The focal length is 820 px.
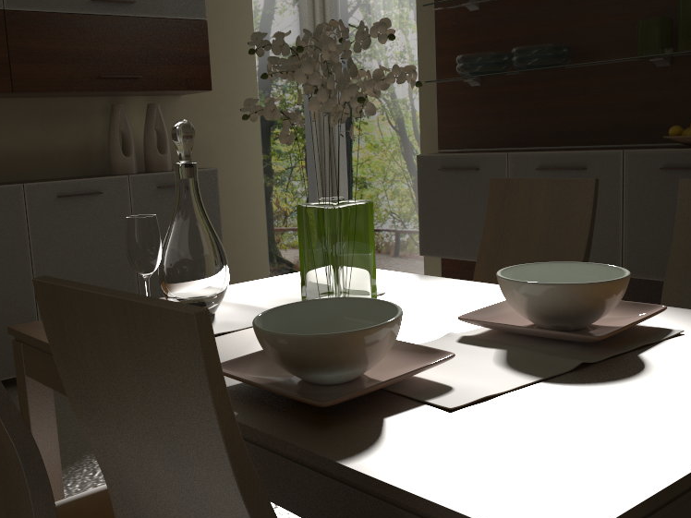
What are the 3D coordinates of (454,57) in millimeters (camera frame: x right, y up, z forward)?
(621, 1147, 4734)

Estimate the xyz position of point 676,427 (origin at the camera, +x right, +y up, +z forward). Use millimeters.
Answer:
(412, -210, 1045)

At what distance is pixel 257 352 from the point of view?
1355 mm

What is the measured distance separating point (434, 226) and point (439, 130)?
0.67 meters

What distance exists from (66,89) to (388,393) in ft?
11.2

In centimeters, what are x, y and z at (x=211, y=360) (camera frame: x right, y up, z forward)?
(-13, -10, 78)

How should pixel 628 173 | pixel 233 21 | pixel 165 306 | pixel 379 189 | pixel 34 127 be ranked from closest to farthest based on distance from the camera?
pixel 165 306
pixel 628 173
pixel 34 127
pixel 233 21
pixel 379 189

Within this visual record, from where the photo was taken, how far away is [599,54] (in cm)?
408

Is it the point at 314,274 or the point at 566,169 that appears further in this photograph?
the point at 566,169

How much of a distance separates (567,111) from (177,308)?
3787 mm

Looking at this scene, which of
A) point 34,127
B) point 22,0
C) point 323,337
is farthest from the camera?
point 34,127

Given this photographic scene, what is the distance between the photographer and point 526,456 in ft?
3.18

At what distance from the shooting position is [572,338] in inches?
54.4

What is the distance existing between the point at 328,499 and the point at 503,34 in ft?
12.7

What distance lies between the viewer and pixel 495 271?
2452 mm

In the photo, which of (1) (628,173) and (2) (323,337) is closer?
(2) (323,337)

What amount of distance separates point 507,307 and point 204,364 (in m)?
0.97

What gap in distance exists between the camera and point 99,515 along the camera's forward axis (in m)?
1.52

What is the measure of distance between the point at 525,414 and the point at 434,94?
402cm

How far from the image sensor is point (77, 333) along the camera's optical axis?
96 cm

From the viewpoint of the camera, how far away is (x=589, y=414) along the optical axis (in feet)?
3.61

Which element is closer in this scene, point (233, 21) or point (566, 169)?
point (566, 169)

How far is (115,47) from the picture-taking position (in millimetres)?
4268
